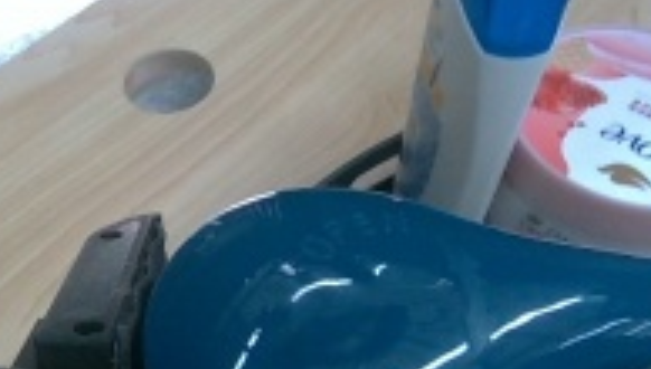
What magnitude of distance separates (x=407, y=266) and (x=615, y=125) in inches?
9.10

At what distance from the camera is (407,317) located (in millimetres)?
76

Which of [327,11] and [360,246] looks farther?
[327,11]

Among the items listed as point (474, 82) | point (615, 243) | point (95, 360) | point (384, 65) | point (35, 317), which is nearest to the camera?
point (95, 360)

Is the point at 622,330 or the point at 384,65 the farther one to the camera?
the point at 384,65

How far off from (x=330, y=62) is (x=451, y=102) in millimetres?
176

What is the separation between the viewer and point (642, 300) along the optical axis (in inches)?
3.13

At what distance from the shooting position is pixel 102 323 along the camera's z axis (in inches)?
2.97

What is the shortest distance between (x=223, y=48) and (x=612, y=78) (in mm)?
208

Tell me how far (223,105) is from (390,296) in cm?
32.3

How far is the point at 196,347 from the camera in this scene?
76mm

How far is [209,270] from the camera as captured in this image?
81 millimetres

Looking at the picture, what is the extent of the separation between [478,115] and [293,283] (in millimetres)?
171

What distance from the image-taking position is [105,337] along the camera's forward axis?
0.239 ft

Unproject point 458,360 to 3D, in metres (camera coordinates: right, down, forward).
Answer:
(0.013, 0.018, 0.074)

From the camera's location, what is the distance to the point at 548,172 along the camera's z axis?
0.901ft

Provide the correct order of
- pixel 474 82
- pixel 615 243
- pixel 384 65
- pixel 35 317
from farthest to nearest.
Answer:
pixel 384 65 → pixel 35 317 → pixel 615 243 → pixel 474 82

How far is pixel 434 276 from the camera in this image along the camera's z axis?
7.9cm

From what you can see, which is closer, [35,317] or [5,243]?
[35,317]

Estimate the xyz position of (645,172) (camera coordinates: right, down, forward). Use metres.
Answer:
(0.111, -0.003, 0.274)

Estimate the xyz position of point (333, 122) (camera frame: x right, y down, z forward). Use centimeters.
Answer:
(0.3, -3.1, 38.5)

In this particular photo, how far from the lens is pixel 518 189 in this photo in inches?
11.48
